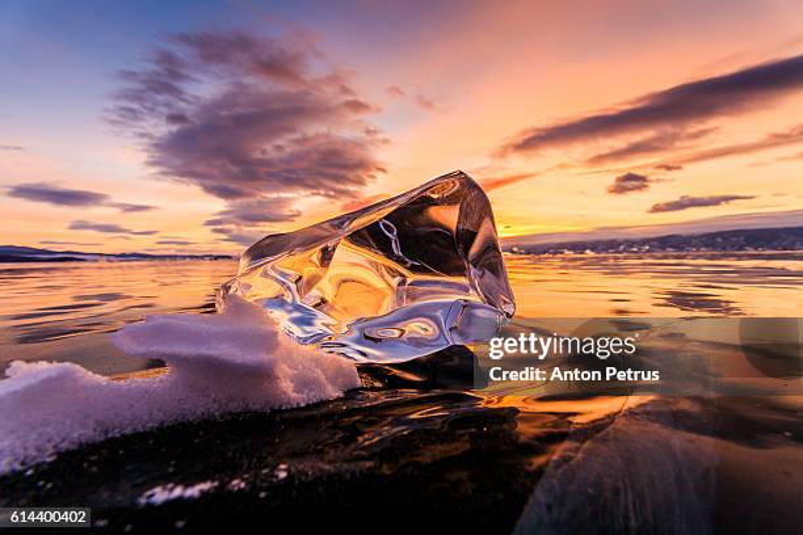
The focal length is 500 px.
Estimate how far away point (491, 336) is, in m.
0.656
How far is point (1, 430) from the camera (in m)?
0.318
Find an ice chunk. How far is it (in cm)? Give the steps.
Pixel: (386, 274)
Endpoints: (218, 298), (501, 258)
Size in the image = √((501 - 218)² + (298 - 258)²) = 286 px
Physical size ≈ 35.0 cm
Distance from the camera = focal length × physical size / size in the image = 500 × 35.0 / 286 = 61.2 cm
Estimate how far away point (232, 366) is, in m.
0.400
